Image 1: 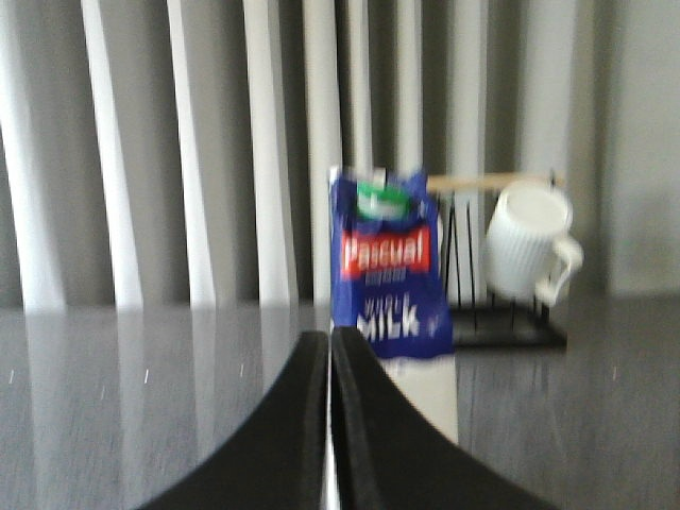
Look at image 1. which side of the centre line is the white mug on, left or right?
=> Right.
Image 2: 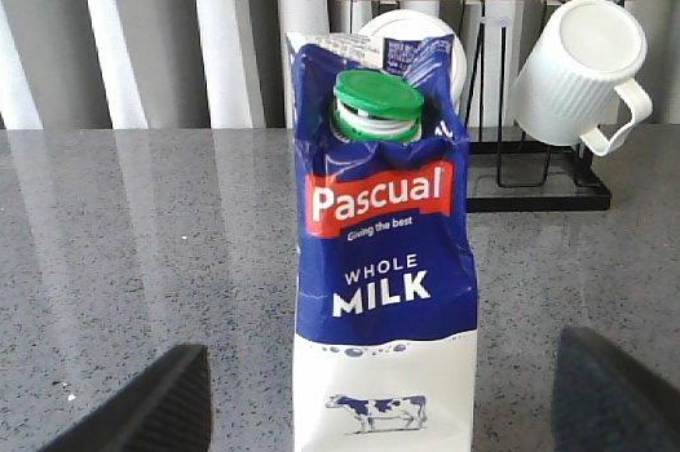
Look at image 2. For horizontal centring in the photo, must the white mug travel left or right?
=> Left.
